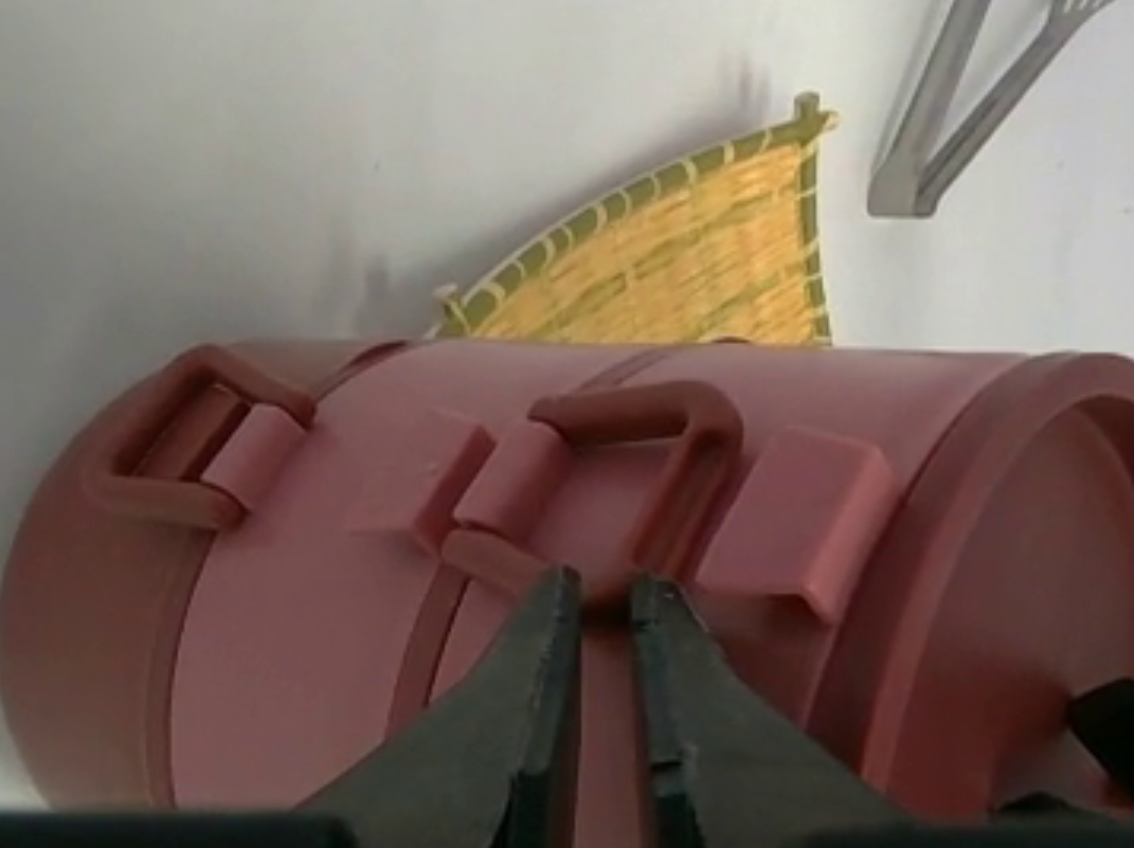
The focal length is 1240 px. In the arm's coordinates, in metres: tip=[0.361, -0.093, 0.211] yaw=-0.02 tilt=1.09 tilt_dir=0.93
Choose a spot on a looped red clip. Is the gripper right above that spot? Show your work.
Looped red clip: at (630, 433)
Going straight down, the gripper lands at: (592, 597)
Offset right in the image ≈ 0.022 m
Offset up in the image ≈ 0.019 m
Image right, in the arm's axes = (cos(yaw), sin(yaw)) = (cos(-0.02), sin(-0.02)) = (1.000, -0.020)
Image up, in the arm's axes = (-sin(yaw), cos(yaw)) = (0.020, 1.000)
Move = offset right · image right + offset up · image up = 0.022 · (1.000, -0.020) + 0.019 · (0.020, 1.000) = (0.022, 0.019) m
Goal = tip + move = (0.361, -0.093) + (0.022, 0.019) = (0.383, -0.074) m
Length of the move = √(0.022² + 0.019²) = 0.029 m
Lined up (within 0.02 m)? 0.029 ≥ 0.02, so no
